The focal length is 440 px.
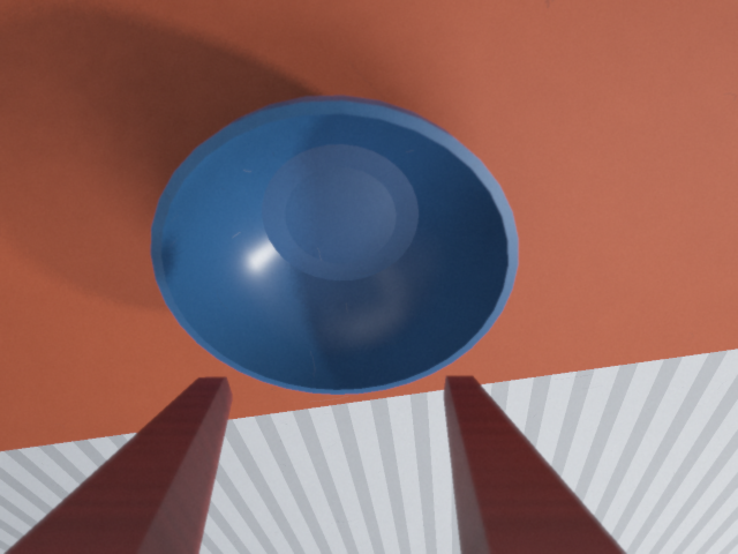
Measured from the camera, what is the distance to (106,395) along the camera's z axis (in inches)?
9.24

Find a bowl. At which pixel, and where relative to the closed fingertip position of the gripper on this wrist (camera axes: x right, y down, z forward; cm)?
[334,246], offset (-0.6, -3.9, 6.6)

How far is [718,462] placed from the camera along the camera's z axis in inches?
11.97

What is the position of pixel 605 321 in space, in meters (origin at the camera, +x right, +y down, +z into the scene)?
(0.115, 0.022, 0.212)

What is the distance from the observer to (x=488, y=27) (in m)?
0.132

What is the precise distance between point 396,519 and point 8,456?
268mm

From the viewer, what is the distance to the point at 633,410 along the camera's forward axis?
0.262 meters

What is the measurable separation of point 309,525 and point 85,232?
11.17 inches

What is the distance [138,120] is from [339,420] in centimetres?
18.8

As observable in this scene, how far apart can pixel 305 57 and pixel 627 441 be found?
0.296 m

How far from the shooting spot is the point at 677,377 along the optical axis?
244mm

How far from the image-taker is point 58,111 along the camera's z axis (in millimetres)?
143

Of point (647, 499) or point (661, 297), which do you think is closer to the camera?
point (661, 297)

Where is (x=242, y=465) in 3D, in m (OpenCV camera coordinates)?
(-0.083, 0.124, 0.287)

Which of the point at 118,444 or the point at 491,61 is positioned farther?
the point at 118,444

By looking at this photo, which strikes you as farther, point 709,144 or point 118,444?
point 118,444

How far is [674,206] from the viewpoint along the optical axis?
0.173m

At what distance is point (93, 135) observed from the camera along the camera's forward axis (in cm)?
14.8
